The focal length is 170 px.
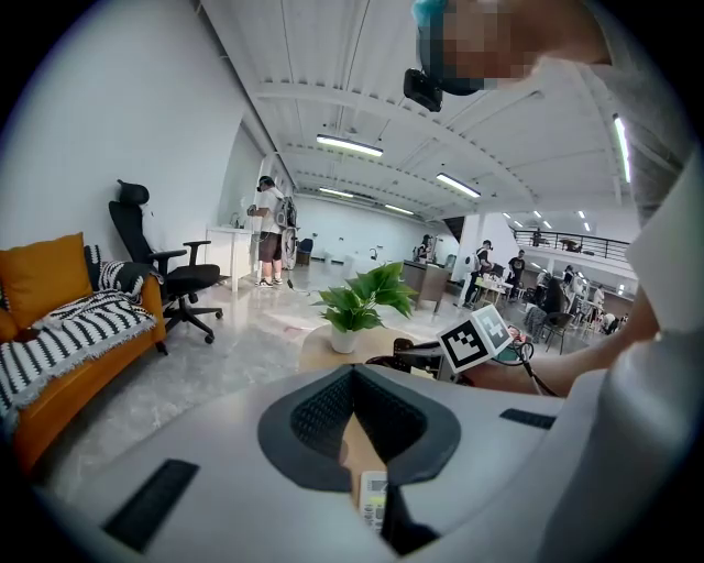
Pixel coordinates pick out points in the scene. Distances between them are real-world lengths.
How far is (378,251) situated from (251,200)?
3797 millimetres

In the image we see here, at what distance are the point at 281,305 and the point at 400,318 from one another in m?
1.55

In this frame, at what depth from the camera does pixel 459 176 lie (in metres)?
2.96

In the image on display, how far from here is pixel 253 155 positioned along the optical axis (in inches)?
98.22

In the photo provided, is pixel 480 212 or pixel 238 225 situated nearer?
pixel 238 225

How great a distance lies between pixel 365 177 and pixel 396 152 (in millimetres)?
1568

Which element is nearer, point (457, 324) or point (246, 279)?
point (457, 324)

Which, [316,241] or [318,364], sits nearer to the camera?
[318,364]

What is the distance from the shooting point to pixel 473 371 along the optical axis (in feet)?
0.65

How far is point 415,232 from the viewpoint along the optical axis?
5.13 m

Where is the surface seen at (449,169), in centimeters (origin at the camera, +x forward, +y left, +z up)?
(284.5, -214.0, 247.2)

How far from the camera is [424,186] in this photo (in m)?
3.88

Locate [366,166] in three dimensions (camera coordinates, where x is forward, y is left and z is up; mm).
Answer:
(3545, -413, 2880)

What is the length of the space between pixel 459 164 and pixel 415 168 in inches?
40.46

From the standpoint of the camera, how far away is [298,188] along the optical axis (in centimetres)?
481.8

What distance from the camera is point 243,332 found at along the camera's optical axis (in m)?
1.18

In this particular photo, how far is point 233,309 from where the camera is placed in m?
1.48
